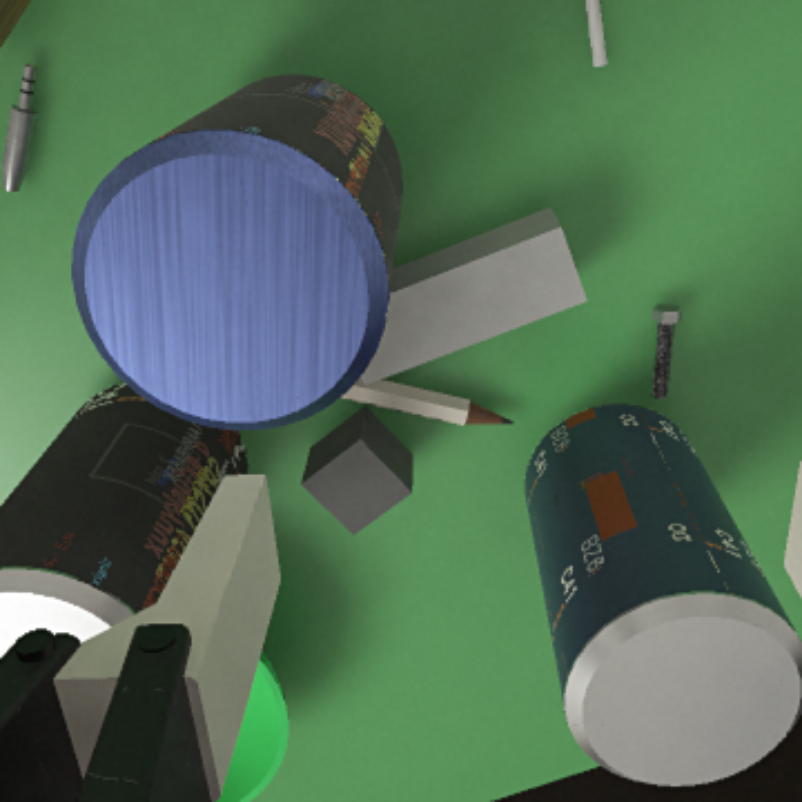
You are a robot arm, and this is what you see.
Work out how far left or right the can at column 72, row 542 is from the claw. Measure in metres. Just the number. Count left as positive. +0.111
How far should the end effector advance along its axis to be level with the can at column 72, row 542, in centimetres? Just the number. 6.3
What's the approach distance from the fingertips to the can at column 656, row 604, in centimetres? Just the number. 5.2
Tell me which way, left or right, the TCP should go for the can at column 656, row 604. right
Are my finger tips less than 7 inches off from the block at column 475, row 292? yes
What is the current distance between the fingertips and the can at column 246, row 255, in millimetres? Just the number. 81
